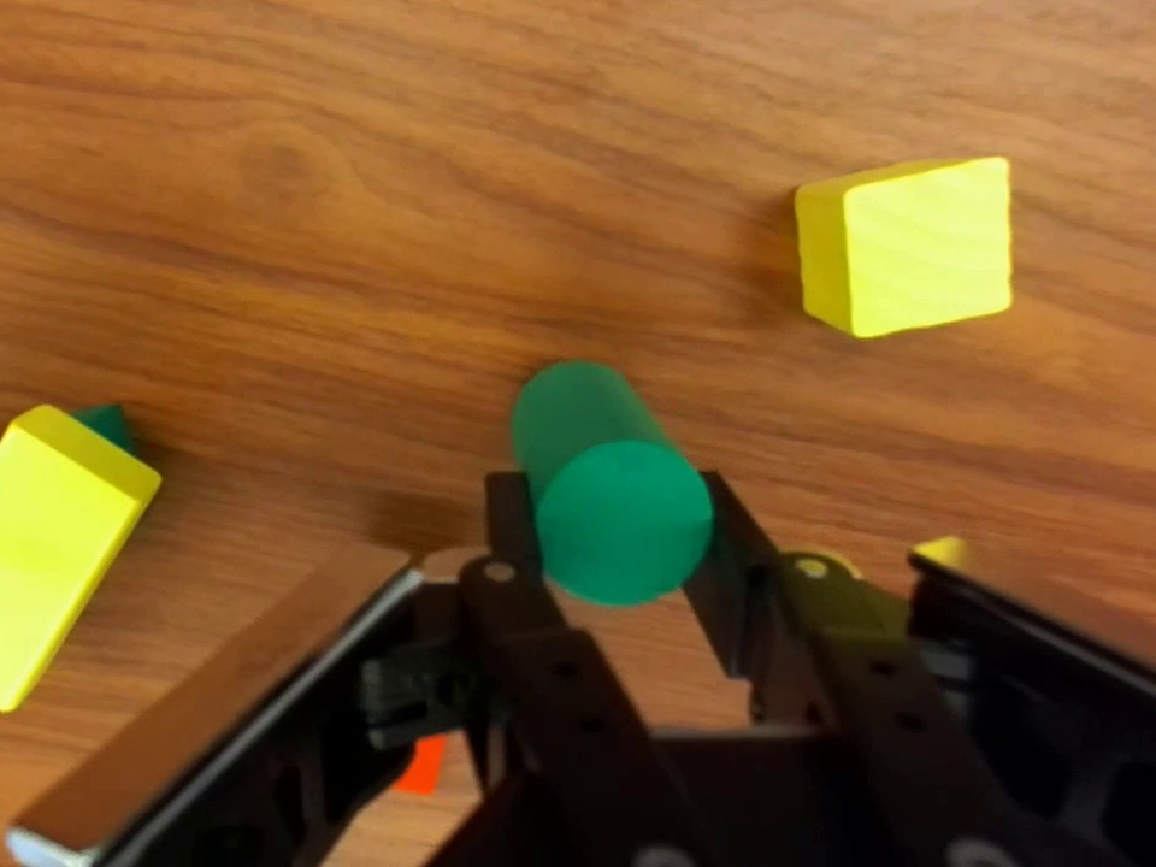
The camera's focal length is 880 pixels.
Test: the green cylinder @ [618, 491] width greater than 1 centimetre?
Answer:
Yes.
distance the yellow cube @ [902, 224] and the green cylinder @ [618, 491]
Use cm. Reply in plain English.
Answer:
Roughly 7.3 centimetres.
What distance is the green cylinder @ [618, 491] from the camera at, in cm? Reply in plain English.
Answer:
Looks like 14.8 centimetres.
